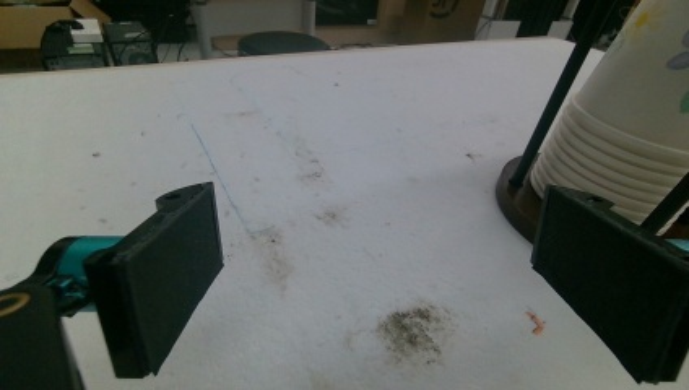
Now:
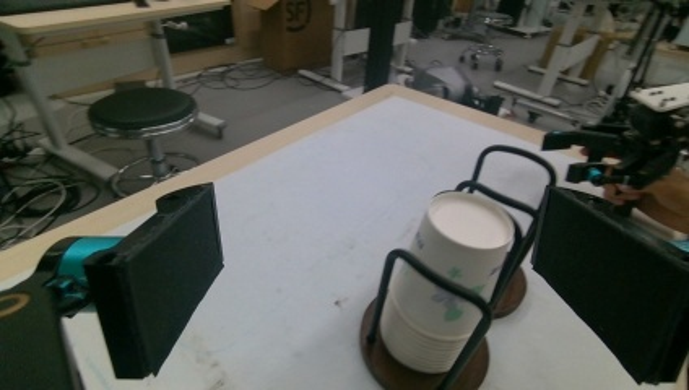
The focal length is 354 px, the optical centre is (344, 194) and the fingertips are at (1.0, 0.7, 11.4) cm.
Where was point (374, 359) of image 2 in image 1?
[517, 201]
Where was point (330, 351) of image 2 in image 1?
[458, 189]
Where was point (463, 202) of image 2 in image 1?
out of view
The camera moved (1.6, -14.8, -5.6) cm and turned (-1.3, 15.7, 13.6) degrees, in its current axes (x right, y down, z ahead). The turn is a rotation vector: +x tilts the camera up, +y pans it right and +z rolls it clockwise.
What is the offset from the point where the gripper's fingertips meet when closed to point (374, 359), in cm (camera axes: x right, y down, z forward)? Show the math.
Match in image 1: (517, 201)
Lens distortion: small
Corrected for the turn = (517, 201) rotated by (1.3, -15.7, -13.6) degrees = (406, 166)
Parallax in y = 166 - 359 = -193 px
Pixels from centre = 166 - 194 = -28 px
Depth = (focal length * move down - pixels from centre * move ahead) / parallax = (354 * (-14.8) - (-28) * (-5.6)) / (-193) = (-5239.2 - 156.8) / (-193) = -5396 / (-193) = 28.0 cm
Right of the camera ≈ 2.4 cm
Down from the camera ≈ 13.2 cm
Offset = (right, down, depth) - fingertips = (2.4, 13.2, 28.0) - (1.0, 0.7, 11.4) = (1.4, 12.5, 16.6) cm
If I closed now, would that point be between the fingertips? no
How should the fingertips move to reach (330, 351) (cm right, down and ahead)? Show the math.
Match in image 1: (458, 189)
Lens distortion: small
Corrected for the turn = (458, 189) rotated by (1.3, -15.7, -13.6) degrees = (353, 167)
Parallax in y = 167 - 351 = -184 px
Pixels from centre = 167 - 194 = -27 px
Depth = (focal length * move down - pixels from centre * move ahead) / parallax = (354 * (-14.8) - (-27) * (-5.6)) / (-184) = (-5239.2 - 151.2) / (-184) = -5390.4 / (-184) = 29.3 cm
Right of the camera = (x - centre x) * depth / focal length = (330 - 344) * 29.3 / 354 = -1.2 cm
Down from the camera = (y - centre y) * depth / focal length = (351 - 194) * 29.3 / 354 = 13.0 cm
Offset = (right, down, depth) - fingertips = (-1.2, 13.0, 29.3) - (1.0, 0.7, 11.4) = (-2.2, 12.3, 17.9) cm
If I closed now, would that point be between the fingertips? no
